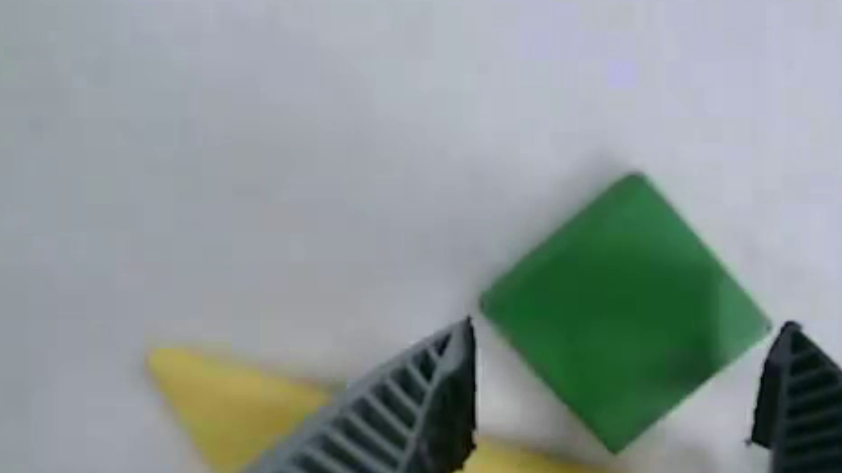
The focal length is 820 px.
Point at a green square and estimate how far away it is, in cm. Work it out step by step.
Location: (622, 311)
Opposite edges: (544, 380), (704, 244)
Apparent size = sqrt((704 - 544)^2 + (380 - 244)^2) = 210 px
Physical size: about 3.4 cm
Distance = focal length * physical size / apparent size = 820 * 3.4 / 210 = 13.3 cm
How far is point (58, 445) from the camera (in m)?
0.139
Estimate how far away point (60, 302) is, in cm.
13.3
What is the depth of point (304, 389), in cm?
13.7
